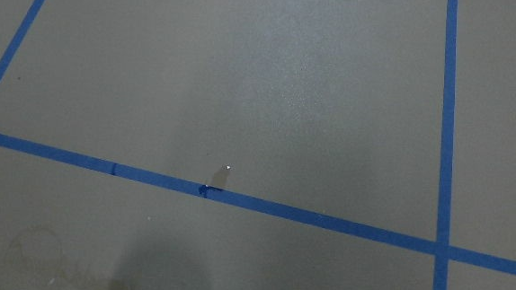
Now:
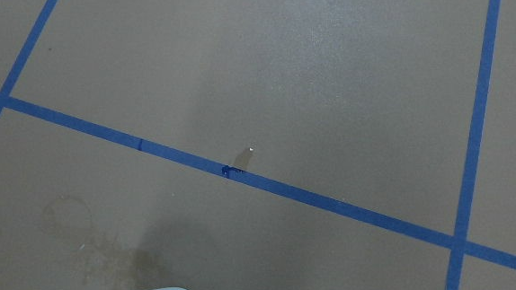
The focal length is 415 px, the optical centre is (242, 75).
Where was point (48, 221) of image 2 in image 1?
[14, 255]
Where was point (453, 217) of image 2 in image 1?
[434, 223]
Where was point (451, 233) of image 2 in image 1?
[434, 239]
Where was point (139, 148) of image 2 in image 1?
[113, 173]
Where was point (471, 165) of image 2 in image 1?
[446, 170]
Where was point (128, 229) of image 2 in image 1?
[101, 258]
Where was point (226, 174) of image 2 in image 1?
[204, 194]
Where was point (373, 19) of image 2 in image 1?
[340, 35]
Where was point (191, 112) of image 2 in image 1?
[166, 133]
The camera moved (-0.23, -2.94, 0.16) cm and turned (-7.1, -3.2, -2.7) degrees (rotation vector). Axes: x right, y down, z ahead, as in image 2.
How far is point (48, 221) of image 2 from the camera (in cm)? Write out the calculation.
In image 1: (14, 255)
Lens distortion: small
Without the rotation = (14, 255) rotated by (7.1, 3.2, 2.7) degrees = (46, 183)
Parallax in y = 183 − 221 = -38 px
Pixels from centre = 183 − 75 = 108 px
Depth = (focal length × move down − pixels from centre × move ahead) / parallax = (415 × (-2.94) − 108 × 0.16) / (-38) = (-1220.1 − 17.28) / (-38) = -1237.38 / (-38) = 32.6 cm
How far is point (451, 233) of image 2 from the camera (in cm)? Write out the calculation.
In image 1: (434, 239)
Lens distortion: small
Without the rotation = (434, 239) rotated by (7.1, 3.2, 2.7) degrees = (447, 195)
Parallax in y = 195 − 233 = -38 px
Pixels from centre = 195 − 75 = 120 px
Depth = (focal length × move down − pixels from centre × move ahead) / parallax = (415 × (-2.94) − 120 × 0.16) / (-38) = (-1220.1 − 19.2) / (-38) = -1239.3 / (-38) = 32.6 cm
